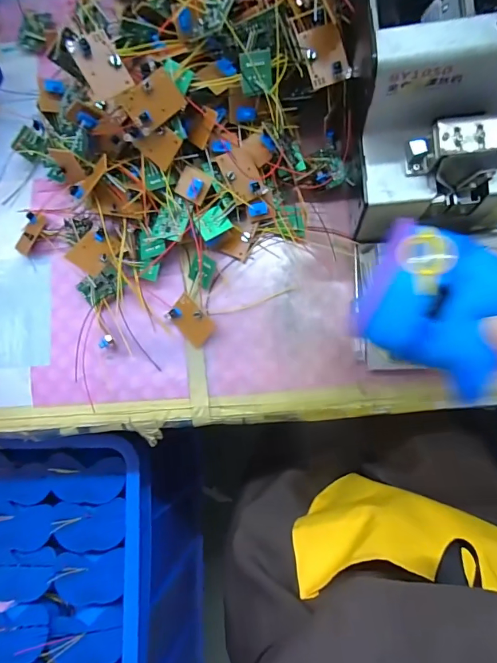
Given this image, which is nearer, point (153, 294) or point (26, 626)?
point (153, 294)

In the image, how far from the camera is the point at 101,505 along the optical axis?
1.631ft

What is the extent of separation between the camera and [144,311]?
0.367m

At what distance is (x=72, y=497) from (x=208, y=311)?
31.9cm

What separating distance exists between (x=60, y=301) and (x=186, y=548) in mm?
519

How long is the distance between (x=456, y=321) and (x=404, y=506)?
0.799 feet

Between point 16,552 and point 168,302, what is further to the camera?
point 16,552

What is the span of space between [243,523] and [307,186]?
353 millimetres

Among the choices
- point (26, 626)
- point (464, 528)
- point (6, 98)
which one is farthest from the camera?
point (26, 626)

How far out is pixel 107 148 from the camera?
1.180 ft

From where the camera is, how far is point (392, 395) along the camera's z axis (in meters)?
0.347

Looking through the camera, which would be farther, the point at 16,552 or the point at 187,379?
the point at 16,552

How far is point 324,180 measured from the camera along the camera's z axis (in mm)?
351

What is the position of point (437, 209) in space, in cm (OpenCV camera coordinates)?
(14.2, -9.2, 30.0)

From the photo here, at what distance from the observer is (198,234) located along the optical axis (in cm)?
34.6

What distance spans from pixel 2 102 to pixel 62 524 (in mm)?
478

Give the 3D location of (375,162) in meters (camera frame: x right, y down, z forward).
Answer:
(0.094, -0.125, 0.293)

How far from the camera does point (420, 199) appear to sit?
289 mm

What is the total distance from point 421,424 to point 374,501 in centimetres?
9.1

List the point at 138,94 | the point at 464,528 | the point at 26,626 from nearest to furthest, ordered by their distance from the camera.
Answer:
the point at 138,94 → the point at 464,528 → the point at 26,626

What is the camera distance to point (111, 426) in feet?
1.246

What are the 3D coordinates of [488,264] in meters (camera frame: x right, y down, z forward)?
(0.134, -0.037, 0.223)

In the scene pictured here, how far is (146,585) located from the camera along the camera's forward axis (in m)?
0.504
